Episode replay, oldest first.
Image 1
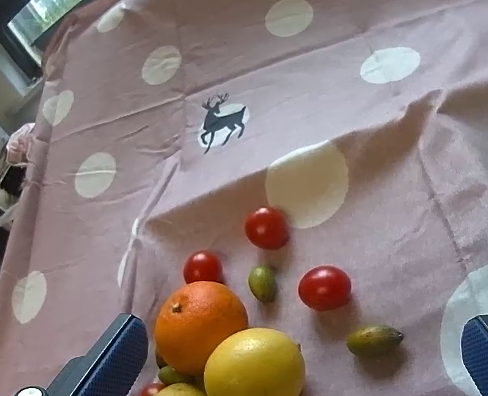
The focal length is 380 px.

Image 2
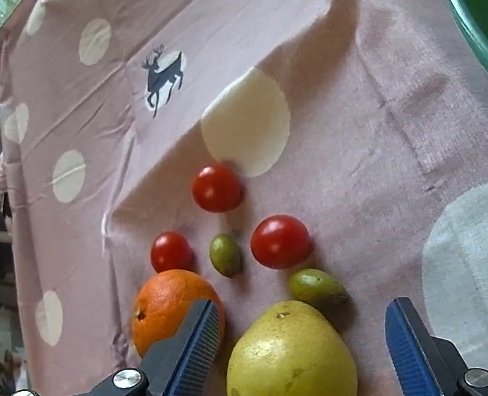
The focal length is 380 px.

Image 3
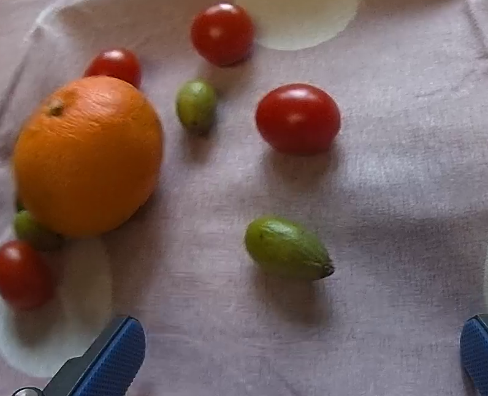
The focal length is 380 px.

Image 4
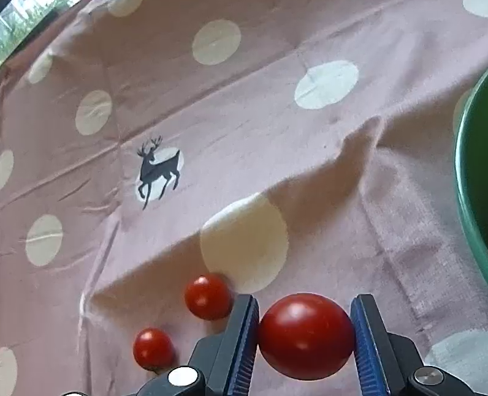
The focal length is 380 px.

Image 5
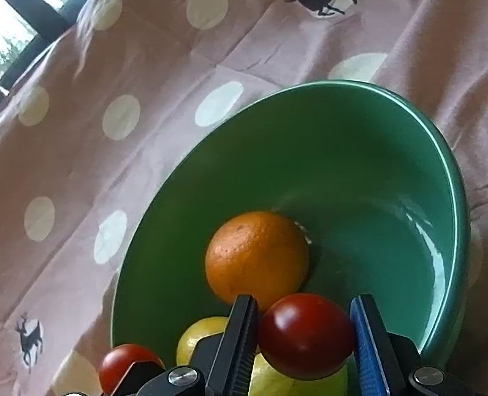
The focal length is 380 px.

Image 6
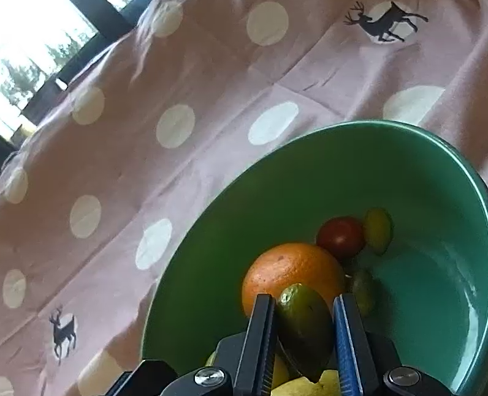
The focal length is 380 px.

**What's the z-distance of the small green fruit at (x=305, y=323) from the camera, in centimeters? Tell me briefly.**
Approximately 11.1 centimeters.

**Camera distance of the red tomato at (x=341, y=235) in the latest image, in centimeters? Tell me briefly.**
23.1 centimeters from the camera.

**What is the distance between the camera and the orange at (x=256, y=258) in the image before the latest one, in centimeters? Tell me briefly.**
Roughly 20.1 centimeters.

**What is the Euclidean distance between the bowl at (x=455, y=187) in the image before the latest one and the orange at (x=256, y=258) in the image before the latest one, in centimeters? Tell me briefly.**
11.5 centimeters

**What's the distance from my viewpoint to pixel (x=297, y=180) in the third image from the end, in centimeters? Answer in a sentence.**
I'd say 24.3 centimeters.

